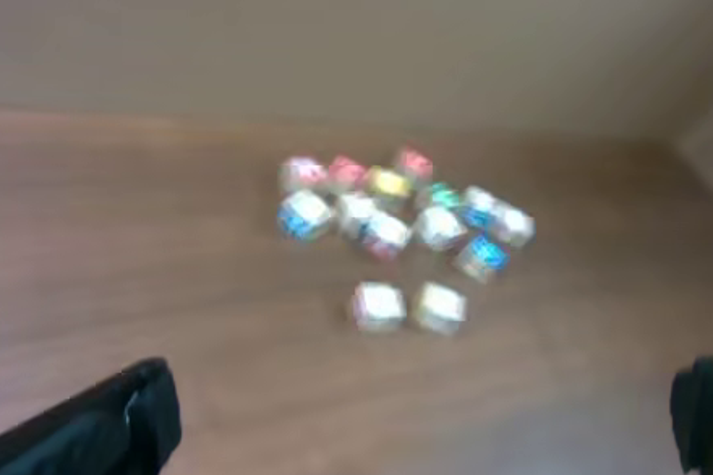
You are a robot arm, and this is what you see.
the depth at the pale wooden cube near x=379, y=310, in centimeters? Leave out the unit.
46.8

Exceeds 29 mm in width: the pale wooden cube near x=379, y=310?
Yes.

